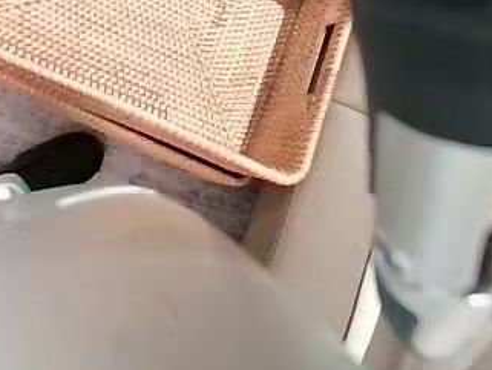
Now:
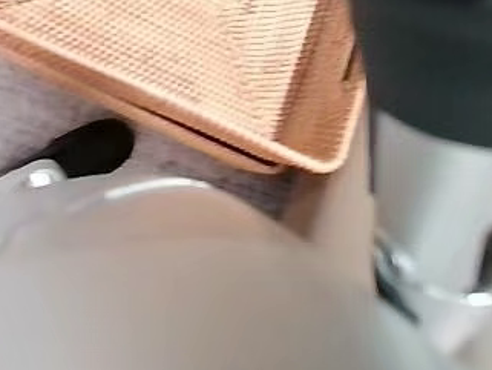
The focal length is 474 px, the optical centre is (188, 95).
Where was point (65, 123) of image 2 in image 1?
[32, 137]
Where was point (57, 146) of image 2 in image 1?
[24, 160]
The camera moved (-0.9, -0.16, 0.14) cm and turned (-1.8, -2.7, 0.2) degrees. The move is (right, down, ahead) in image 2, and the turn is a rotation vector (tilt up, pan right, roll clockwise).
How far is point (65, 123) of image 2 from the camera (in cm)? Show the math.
Same point in image 1: (32, 137)
Lens distortion: small
Corrected for the turn = (32, 137) rotated by (1.8, 2.7, -0.2) degrees = (57, 122)
Parallax in x = 57 - 65 = -8 px, too small to triangulate
Estimated depth: about 62.5 cm
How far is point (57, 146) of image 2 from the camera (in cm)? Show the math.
Same point in image 1: (24, 160)
Lens distortion: small
Corrected for the turn = (24, 160) rotated by (1.8, 2.7, -0.2) degrees = (49, 145)
Parallax in x = 49 - 57 = -8 px, too small to triangulate
Estimated depth: about 61.2 cm
